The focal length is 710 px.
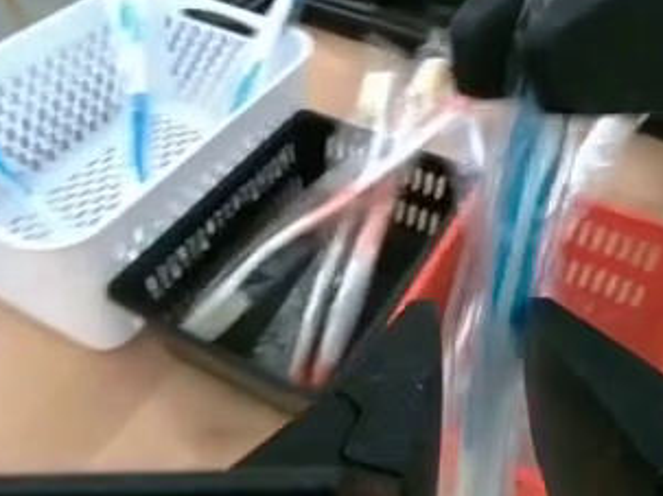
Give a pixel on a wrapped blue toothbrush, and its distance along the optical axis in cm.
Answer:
[526, 127], 9.9 cm

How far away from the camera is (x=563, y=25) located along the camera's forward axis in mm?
87

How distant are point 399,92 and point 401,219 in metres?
0.070

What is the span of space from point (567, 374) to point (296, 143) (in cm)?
32.4

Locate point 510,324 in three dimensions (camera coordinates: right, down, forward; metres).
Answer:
(0.029, 0.012, 0.113)

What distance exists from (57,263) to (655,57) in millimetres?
256

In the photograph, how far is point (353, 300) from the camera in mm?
333

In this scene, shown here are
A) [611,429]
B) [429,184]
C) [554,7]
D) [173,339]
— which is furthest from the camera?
[429,184]

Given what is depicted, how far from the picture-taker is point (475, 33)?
9.2 cm

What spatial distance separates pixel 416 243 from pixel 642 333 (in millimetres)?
126

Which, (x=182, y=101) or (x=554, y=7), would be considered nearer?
(x=554, y=7)

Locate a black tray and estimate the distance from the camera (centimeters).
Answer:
[287,272], 34.4 centimeters

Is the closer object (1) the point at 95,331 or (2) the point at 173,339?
(2) the point at 173,339

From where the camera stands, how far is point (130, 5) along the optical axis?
427 millimetres

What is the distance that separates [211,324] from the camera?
1.107 ft

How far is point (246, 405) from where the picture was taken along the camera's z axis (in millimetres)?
333

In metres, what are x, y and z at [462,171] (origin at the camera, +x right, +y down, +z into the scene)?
(0.066, -0.038, 0.346)

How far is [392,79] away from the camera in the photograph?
380 mm

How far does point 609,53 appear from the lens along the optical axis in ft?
0.302
